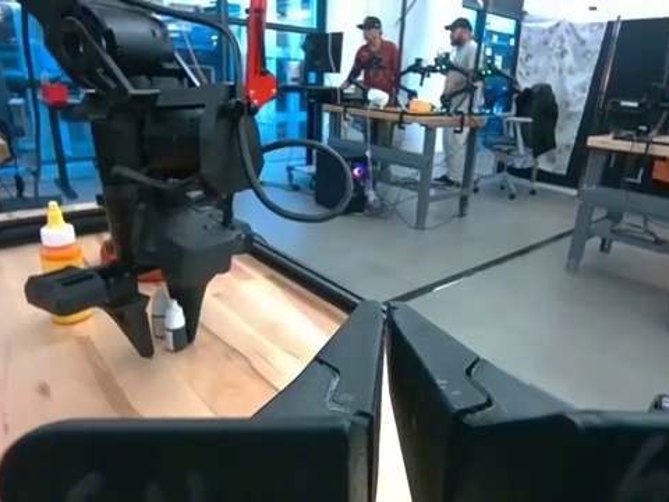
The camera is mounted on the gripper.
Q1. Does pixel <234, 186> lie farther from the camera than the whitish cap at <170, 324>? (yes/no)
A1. no

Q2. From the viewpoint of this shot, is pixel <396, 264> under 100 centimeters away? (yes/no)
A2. no

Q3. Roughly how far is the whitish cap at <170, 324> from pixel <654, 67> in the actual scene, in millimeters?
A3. ~3749 millimeters

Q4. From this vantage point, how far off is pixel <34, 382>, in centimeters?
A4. I'd say 37.2 centimeters.

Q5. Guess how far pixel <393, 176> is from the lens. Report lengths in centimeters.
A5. Close to 370.3 centimeters.

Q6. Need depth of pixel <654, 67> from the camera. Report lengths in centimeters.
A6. Estimated at 302.1 centimeters.

